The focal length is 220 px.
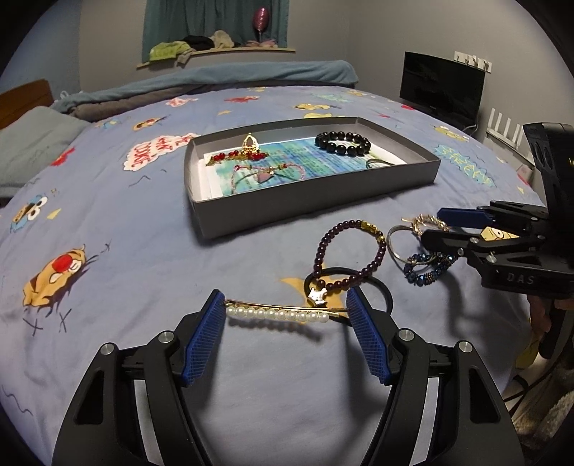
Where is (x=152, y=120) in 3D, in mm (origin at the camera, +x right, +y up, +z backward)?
(-413, 355, -516)

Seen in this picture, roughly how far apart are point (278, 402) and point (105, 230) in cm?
22.9

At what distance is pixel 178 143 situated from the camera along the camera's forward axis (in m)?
0.344

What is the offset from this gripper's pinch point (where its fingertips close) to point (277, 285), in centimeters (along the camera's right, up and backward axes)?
(-0.6, 0.3, -1.0)

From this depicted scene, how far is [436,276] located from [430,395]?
3.62 inches

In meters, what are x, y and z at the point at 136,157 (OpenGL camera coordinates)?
(-0.265, 0.139, -0.306)

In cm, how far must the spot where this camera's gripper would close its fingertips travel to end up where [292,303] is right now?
0.7

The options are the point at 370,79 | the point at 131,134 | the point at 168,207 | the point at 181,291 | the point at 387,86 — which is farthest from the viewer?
the point at 370,79

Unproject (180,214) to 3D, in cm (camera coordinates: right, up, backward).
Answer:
(-10.3, 2.2, -19.7)

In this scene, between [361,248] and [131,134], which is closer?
[361,248]

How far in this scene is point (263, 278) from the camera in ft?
0.473

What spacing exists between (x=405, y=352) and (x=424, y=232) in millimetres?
126

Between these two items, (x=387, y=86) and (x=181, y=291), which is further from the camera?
(x=387, y=86)

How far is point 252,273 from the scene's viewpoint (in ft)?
0.482

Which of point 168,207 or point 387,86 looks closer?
point 168,207

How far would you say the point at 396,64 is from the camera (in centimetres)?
136.7

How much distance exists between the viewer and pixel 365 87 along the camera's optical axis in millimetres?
1840

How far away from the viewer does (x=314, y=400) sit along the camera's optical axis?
0.299ft

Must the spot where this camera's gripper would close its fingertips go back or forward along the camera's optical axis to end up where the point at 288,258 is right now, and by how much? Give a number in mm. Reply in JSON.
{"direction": "forward", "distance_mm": 27}

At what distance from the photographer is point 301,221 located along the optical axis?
184mm

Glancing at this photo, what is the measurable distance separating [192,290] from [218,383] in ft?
0.209

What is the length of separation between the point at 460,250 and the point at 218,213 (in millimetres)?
183

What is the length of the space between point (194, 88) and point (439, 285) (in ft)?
4.007

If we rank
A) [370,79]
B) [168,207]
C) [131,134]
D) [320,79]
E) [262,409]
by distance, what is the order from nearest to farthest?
[262,409] < [168,207] < [131,134] < [320,79] < [370,79]

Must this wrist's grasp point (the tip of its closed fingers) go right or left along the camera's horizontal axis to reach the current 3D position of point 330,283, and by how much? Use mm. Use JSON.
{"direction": "right", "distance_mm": 29}

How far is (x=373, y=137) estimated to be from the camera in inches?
13.03

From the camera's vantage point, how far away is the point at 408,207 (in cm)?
20.2
